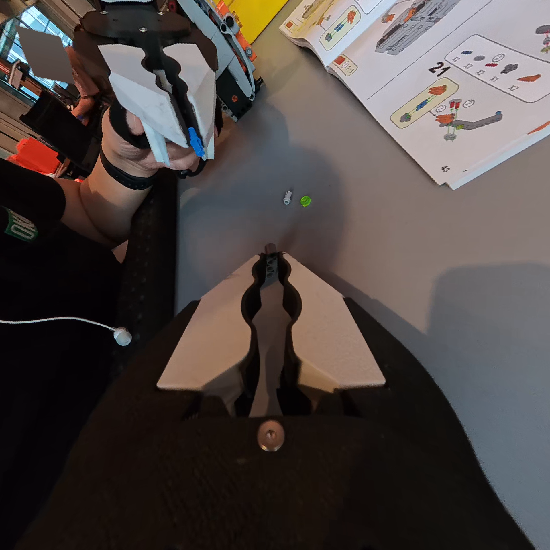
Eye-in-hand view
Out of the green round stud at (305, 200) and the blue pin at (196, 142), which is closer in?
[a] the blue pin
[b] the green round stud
a

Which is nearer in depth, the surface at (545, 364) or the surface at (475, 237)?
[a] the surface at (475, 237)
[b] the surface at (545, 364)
b

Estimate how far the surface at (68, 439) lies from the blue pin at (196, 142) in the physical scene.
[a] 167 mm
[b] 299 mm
b

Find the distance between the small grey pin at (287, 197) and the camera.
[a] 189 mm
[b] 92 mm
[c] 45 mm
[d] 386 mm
a

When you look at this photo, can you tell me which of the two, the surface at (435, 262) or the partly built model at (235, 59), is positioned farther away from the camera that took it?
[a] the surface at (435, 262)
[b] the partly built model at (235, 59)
b

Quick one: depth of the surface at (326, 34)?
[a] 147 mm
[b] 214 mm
b

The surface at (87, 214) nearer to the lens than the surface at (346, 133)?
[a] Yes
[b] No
b

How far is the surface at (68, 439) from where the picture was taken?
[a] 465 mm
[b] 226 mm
b

